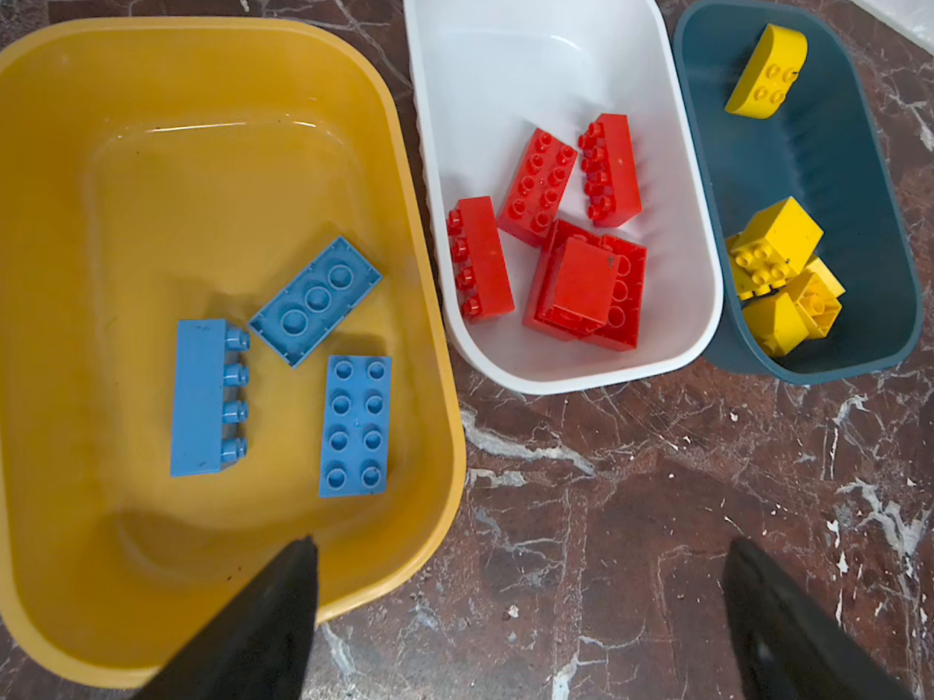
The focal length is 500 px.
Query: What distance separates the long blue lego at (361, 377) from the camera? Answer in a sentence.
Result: From the viewpoint of this photo, the long blue lego at (361, 377) is 25.8 cm away.
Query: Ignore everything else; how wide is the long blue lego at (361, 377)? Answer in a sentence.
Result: To grasp the long blue lego at (361, 377), the gripper must open about 3.1 cm.
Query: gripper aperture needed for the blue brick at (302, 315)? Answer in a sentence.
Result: From the image, the width of the blue brick at (302, 315) is estimated at 3.2 cm.
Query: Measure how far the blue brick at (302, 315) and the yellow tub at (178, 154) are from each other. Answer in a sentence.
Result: The 3D distance between the blue brick at (302, 315) and the yellow tub at (178, 154) comes to 10.5 cm.
